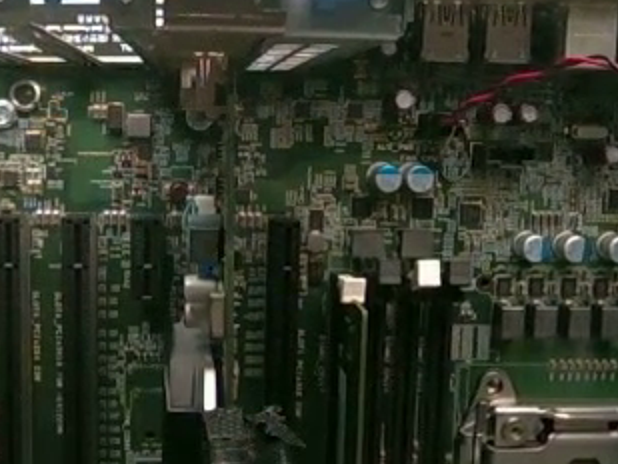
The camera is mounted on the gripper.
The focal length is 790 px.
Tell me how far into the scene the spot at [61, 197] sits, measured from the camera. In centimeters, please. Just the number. 23.0
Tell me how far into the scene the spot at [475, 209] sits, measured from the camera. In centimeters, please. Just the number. 24.8
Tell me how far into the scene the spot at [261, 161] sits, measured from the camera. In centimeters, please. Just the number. 23.7
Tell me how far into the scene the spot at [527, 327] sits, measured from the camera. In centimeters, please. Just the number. 25.3
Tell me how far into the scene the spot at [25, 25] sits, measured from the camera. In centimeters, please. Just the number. 12.6
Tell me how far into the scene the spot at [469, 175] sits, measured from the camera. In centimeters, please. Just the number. 24.6
